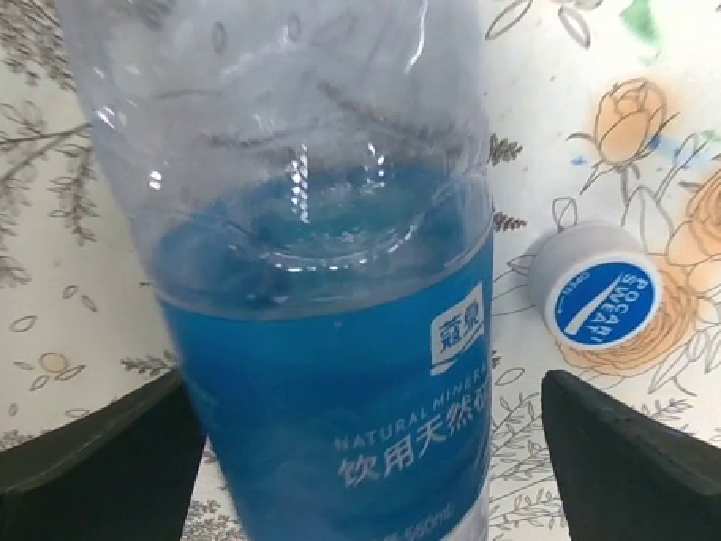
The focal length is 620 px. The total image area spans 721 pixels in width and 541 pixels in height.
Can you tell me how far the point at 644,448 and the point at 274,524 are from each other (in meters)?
0.068

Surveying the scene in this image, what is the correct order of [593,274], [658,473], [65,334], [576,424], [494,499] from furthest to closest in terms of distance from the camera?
[494,499] > [65,334] > [593,274] > [576,424] > [658,473]

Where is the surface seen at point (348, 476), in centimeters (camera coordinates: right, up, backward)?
(-0.2, -3.6, -10.6)

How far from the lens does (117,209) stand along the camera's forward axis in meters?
0.149

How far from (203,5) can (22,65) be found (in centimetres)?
4.0

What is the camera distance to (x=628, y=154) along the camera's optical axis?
0.472 feet

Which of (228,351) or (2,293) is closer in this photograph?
(228,351)

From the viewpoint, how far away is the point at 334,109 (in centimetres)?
13.2

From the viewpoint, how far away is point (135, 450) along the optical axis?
111 mm

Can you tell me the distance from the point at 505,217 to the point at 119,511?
0.345 ft

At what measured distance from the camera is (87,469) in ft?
0.313

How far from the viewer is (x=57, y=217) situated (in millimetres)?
150

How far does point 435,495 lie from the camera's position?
4.51 inches

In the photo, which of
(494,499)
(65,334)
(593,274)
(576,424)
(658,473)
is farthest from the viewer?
(494,499)

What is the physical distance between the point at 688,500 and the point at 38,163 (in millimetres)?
143

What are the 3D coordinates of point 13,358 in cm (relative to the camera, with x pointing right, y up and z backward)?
(-9.6, -2.4, -17.2)

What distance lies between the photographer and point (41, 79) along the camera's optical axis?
13.3 centimetres

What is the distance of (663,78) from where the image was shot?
135mm

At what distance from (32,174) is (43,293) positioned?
0.109ft

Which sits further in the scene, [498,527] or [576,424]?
[498,527]

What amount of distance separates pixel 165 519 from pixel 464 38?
11.6 centimetres

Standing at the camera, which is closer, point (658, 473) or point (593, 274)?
point (658, 473)

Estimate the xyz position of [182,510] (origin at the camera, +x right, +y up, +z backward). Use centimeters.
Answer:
(-3.9, -5.3, -13.5)
